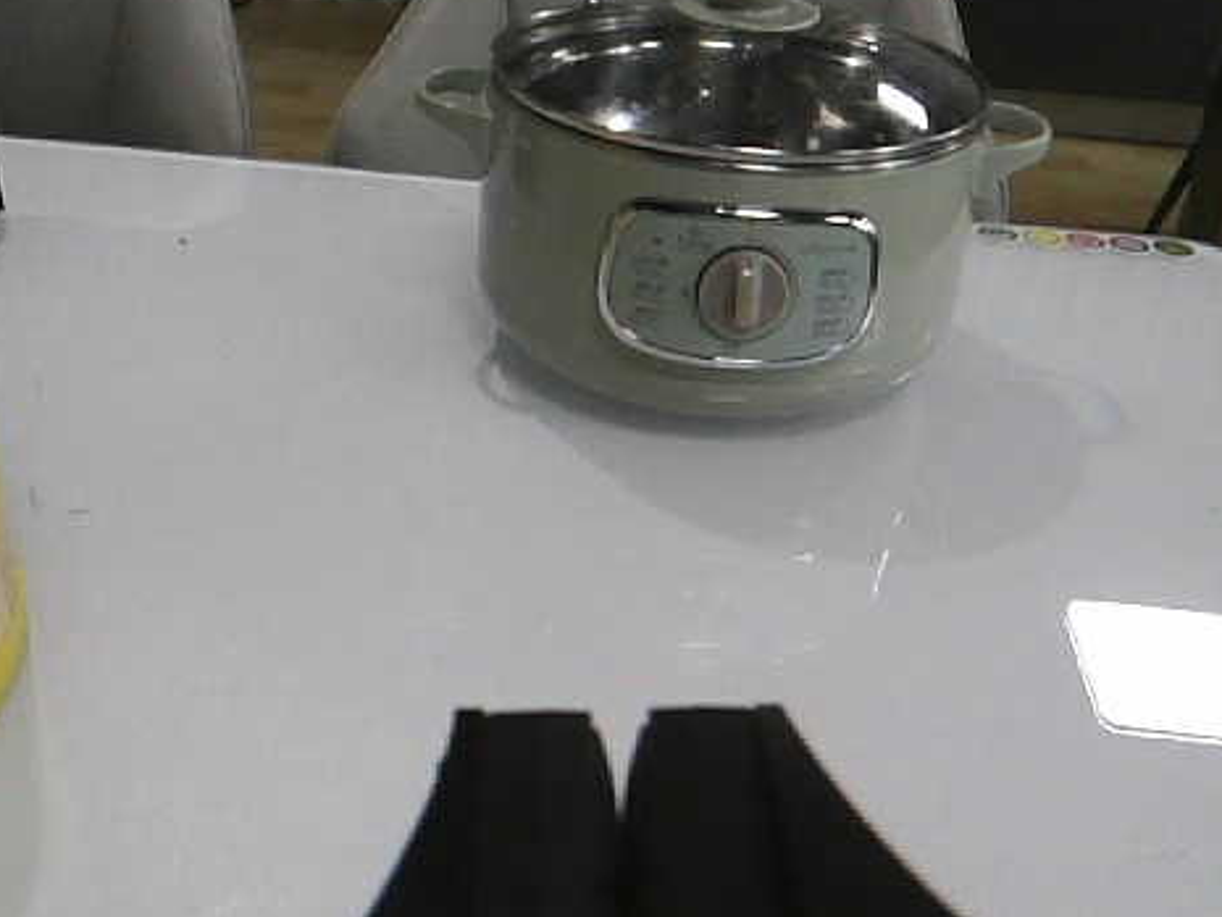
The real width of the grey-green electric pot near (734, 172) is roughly 25 cm.
